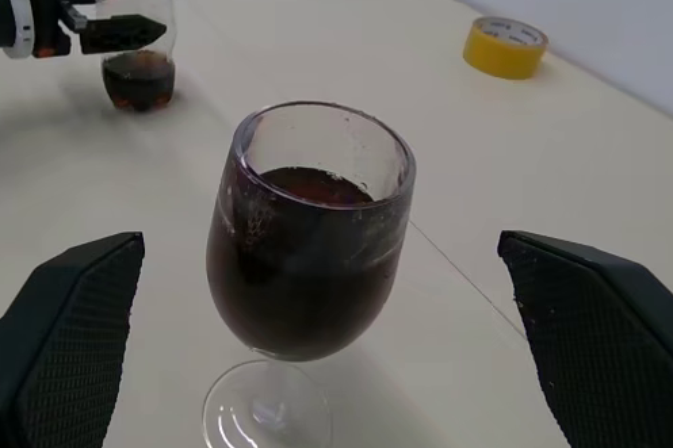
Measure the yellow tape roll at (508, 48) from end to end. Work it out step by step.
Real size ≈ 8.3 cm
Edges: (469, 36), (540, 59)
Size in pixels = √((540 − 469)² + (59 − 36)²) = 75 px
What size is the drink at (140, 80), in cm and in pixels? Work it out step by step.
Real size ≈ 5.9 cm
Edges: (103, 80), (174, 80)
Size in pixels = 174 − 103 = 71 px
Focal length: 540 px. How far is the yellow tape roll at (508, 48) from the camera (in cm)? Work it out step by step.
Distance from the camera = focal length × real size ÷ size in pixels = 540 × 8.3 ÷ 75 = 59.8 cm
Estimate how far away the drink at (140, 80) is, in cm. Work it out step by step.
Distance from the camera = focal length × real size ÷ size in pixels = 540 × 5.9 ÷ 71 = 44.9 cm
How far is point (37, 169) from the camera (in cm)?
38.7
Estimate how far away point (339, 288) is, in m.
0.170
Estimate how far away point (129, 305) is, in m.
0.096
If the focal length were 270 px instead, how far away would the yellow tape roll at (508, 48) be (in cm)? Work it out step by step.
Distance from the camera = focal length × real size ÷ size in pixels = 270 × 8.3 ÷ 75 = 29.9 cm
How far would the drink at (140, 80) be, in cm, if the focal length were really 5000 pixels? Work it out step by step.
Distance from the camera = focal length × real size ÷ size in pixels = 5000 × 5.9 ÷ 71 = 415.5 cm
